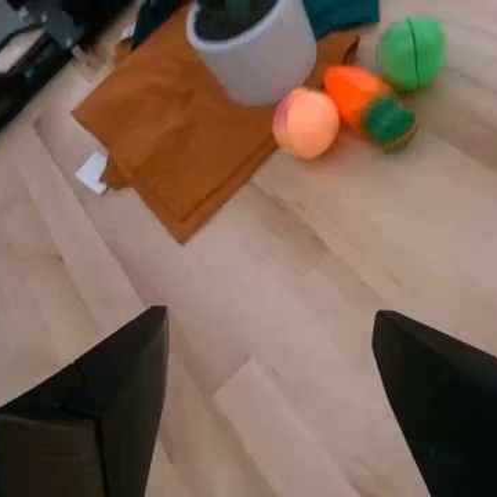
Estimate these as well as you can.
Q: After swapping the positions of the peach-coloured toy ball @ (305, 118) and the green ball @ (413, 40) in an editor, which side of the peach-coloured toy ball @ (305, 118) is the green ball @ (413, 40) on, left or right?
A: left
Q: Suppose a bug flipped the camera feed horizontally. Would the peach-coloured toy ball @ (305, 118) then show up to the right or left of the green ball @ (413, 40)?
A: right
Q: Moving your eyes downward from the top of the picture, which do you hit first: the green ball @ (413, 40) or the peach-coloured toy ball @ (305, 118)?
A: the green ball
